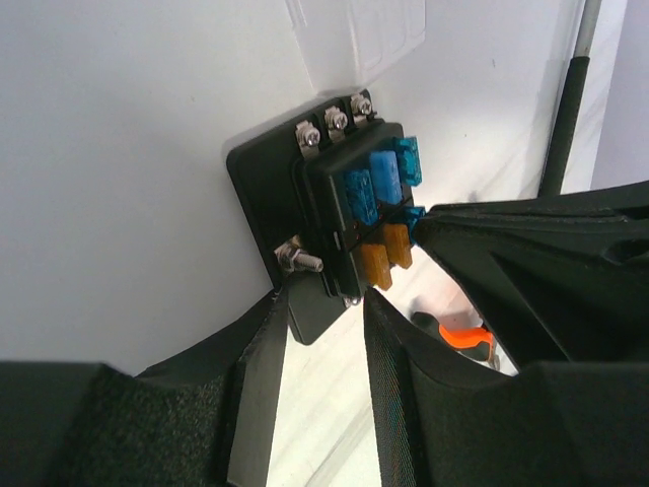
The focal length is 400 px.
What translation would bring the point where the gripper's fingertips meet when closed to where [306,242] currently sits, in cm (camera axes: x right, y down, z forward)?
(-0.1, -1.9, 0.0)

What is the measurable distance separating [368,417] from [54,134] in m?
0.200

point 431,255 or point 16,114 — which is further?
point 431,255

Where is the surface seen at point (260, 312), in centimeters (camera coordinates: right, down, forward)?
(-1.9, 2.0, 11.6)

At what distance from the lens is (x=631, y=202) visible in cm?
10.7

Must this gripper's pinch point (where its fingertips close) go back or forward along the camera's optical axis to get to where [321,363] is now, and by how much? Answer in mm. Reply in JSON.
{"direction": "forward", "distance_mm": 32}

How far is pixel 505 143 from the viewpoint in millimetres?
280

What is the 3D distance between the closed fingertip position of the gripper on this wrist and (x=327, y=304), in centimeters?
1.9

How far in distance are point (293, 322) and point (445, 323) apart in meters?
0.146

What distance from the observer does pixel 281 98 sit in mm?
134

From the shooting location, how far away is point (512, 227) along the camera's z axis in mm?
125

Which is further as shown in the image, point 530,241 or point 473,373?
point 530,241

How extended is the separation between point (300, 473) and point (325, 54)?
184 millimetres

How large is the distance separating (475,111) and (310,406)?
0.189 metres

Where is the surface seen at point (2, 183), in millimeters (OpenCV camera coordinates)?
(-71, -14, 86)

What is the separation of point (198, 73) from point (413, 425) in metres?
0.105

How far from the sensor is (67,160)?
0.094 m

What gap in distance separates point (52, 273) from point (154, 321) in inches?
1.23

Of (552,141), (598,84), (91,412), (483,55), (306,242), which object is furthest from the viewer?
(598,84)

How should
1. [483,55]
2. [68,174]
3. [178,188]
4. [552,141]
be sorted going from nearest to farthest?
1. [68,174]
2. [178,188]
3. [483,55]
4. [552,141]

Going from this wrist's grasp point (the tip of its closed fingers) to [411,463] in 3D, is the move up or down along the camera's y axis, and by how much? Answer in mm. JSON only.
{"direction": "down", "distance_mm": 19}

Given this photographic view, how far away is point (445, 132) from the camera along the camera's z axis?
217mm

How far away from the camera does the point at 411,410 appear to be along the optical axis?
65mm

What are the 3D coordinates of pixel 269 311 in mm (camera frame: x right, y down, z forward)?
(-16, 20, 118)

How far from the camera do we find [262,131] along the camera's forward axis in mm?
132

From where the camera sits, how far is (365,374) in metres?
0.210

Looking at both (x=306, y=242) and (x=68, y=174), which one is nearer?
(x=68, y=174)
